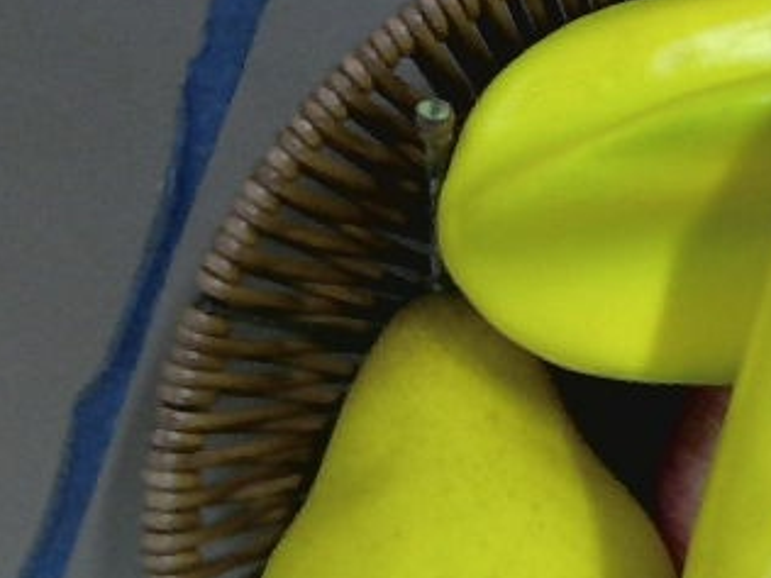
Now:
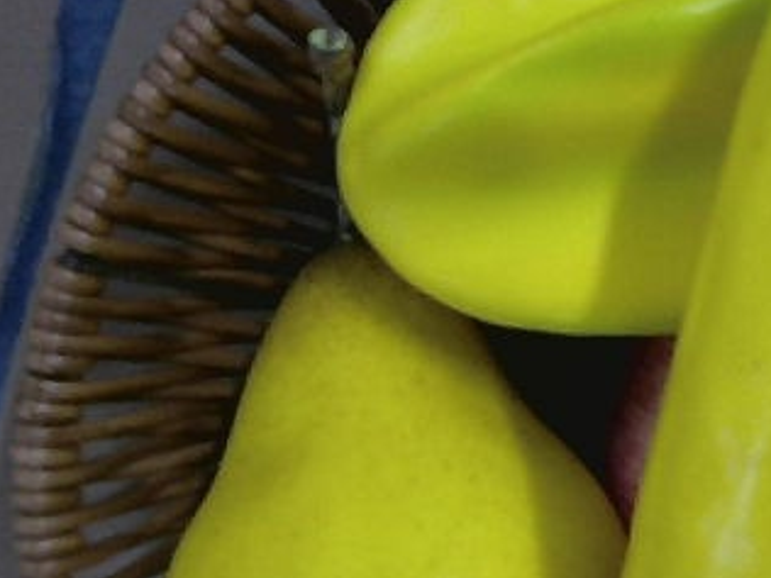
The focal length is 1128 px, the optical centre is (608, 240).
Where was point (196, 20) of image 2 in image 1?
[325, 96]
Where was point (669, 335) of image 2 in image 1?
[726, 385]
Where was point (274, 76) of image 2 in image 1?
[384, 144]
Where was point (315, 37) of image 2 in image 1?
[422, 108]
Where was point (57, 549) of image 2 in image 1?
[177, 565]
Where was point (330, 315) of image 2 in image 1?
[417, 356]
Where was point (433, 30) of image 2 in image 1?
[530, 109]
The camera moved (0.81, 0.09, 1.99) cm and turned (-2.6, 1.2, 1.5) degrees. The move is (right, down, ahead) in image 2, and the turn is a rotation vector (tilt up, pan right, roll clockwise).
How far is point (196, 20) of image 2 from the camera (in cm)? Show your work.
Same point in image 1: (325, 96)
Lens distortion: small
Corrected for the turn = (325, 96) rotated by (2.6, -1.2, -1.5) degrees = (293, 51)
Parallax in x = 293 - 196 = 97 px
Pixels from centre = 293 - 608 = -315 px
Depth = (focal length * move right - pixels from centre * move ahead) / parallax = (1128 * 0.81 - (-315) * 1.99) / 97 = (913.68 - (-626.85)) / 97 = 1540.53 / 97 = 15.9 cm
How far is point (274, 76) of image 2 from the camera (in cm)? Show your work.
Same point in image 1: (384, 144)
Lens distortion: small
Corrected for the turn = (384, 144) rotated by (2.6, -1.2, -1.5) degrees = (355, 98)
Parallax in x = 355 - 274 = 81 px
Pixels from centre = 355 - 608 = -253 px
Depth = (focal length * move right - pixels from centre * move ahead) / parallax = (1128 * 0.81 - (-253) * 1.99) / 81 = (913.68 - (-503.47)) / 81 = 1417.15 / 81 = 17.5 cm
